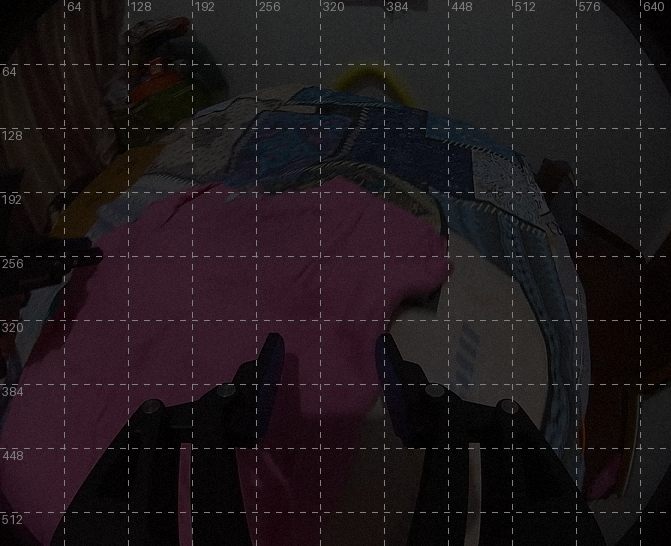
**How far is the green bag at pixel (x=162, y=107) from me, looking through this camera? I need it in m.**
I'd estimate 0.942 m.

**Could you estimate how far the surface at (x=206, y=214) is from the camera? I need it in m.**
I'd say 0.220 m.

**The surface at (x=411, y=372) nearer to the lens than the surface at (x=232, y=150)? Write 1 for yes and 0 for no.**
1

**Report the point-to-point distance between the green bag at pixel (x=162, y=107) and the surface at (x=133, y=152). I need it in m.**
Somewhere around 0.610 m.

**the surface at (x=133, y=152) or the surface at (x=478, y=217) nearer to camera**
That's the surface at (x=478, y=217).

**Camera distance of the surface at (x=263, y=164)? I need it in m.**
Close to 0.370 m.

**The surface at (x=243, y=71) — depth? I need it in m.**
Approximately 1.060 m.

